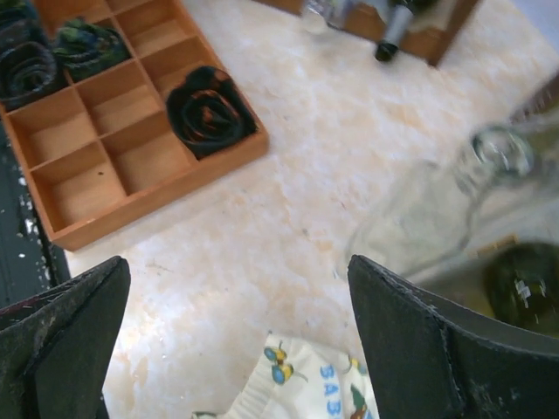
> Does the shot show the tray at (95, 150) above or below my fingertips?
Above.
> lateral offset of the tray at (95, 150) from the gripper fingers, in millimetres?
175mm to the left.
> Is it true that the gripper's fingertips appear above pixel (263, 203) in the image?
No.
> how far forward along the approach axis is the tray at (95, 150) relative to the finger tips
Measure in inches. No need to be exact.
~10in.
